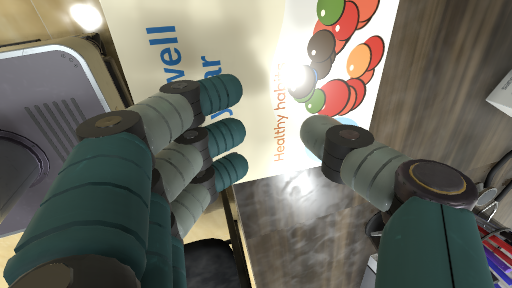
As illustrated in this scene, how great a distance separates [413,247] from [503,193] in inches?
25.36

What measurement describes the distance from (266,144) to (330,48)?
12.4cm

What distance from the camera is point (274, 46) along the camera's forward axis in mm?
230

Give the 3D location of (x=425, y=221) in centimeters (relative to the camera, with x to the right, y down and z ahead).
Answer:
(6.9, 3.2, 9.8)

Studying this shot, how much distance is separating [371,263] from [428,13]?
0.482 metres

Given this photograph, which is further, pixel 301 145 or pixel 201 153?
pixel 301 145

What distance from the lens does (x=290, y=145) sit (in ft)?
0.973

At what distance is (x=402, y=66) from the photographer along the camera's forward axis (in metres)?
0.289

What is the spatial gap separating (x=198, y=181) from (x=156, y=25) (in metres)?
0.132

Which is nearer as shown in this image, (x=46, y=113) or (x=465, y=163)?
(x=465, y=163)

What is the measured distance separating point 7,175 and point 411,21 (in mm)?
855

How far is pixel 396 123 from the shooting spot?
0.335m

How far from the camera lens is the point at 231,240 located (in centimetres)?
89.6

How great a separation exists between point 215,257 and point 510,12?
914 mm

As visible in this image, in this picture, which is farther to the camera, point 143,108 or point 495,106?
point 495,106

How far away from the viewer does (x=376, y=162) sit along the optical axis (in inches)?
5.38

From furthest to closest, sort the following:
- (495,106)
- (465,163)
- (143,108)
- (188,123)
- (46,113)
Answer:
(46,113) > (465,163) > (495,106) > (188,123) > (143,108)

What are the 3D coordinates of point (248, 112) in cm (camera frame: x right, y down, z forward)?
(-0.8, -3.4, 25.8)

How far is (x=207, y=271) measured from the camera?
870 mm

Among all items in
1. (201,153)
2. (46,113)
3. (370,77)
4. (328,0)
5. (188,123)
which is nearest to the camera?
(188,123)

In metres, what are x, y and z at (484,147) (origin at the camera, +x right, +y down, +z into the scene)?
(0.403, 0.006, 0.422)

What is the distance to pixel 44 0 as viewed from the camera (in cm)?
72.9

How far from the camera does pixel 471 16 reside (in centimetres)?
27.8
